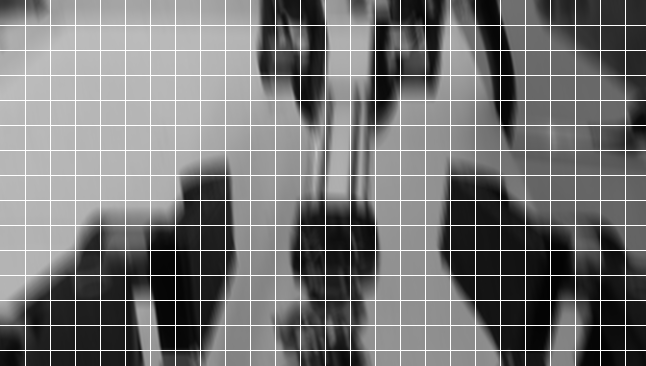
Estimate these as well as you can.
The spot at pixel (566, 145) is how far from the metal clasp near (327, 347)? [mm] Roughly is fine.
1274

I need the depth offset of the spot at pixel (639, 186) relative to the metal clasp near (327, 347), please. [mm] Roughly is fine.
982

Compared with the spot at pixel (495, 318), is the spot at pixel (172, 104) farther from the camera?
yes

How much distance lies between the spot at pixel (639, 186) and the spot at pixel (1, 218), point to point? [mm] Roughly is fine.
1305

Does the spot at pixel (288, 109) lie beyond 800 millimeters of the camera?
no

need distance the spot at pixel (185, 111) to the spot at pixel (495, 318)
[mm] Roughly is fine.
352

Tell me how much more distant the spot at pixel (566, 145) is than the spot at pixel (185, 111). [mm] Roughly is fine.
787

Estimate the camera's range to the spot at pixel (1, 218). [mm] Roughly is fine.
285

